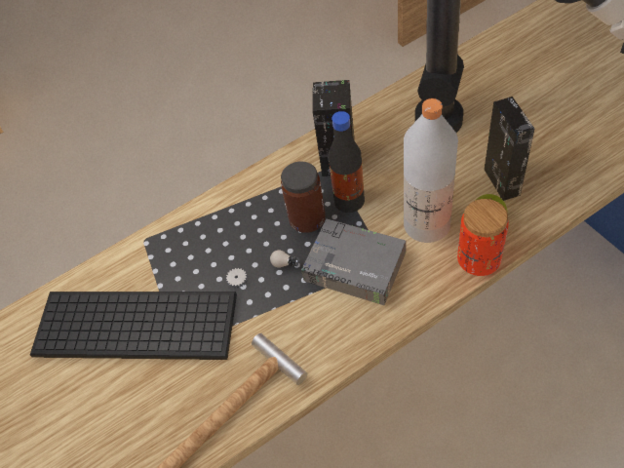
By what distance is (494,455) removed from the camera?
186.2 cm

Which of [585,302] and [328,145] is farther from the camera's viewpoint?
[585,302]

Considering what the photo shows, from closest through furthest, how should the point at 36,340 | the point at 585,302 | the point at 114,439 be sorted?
the point at 114,439 → the point at 36,340 → the point at 585,302

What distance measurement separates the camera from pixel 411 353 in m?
2.055

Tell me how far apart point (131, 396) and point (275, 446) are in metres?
0.831

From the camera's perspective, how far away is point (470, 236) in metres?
1.171

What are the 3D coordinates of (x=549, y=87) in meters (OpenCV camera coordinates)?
(0.508, -0.314, 1.506)

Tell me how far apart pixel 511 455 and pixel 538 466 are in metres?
0.072

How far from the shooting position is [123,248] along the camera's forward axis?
1.380 m

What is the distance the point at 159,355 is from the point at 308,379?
0.264m

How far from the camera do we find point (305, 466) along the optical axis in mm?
1899

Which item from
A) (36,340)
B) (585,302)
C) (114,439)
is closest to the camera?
(114,439)

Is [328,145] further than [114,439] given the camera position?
Yes

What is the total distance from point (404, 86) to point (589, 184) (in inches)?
17.79

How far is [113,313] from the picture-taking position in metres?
1.276

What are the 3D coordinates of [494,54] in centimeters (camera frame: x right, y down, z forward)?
(41.1, -40.5, 158.2)

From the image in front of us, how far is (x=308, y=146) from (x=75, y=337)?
0.600 meters

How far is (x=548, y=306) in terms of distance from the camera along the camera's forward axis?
2.094 m

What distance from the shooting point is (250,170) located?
4.796 ft

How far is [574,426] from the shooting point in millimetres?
1883

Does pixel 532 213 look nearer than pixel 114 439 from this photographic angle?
No

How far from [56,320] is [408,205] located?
671 millimetres

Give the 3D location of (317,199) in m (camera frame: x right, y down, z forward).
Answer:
(0.010, -0.063, 1.284)
